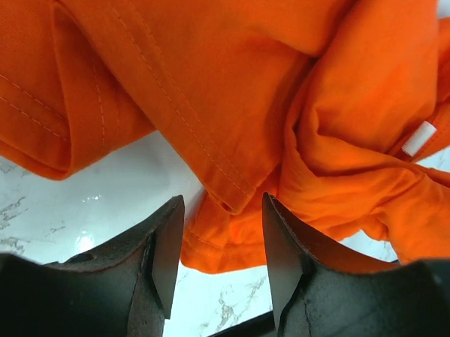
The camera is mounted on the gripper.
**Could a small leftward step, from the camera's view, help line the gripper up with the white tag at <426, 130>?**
no

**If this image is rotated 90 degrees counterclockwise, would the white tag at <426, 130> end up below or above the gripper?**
above

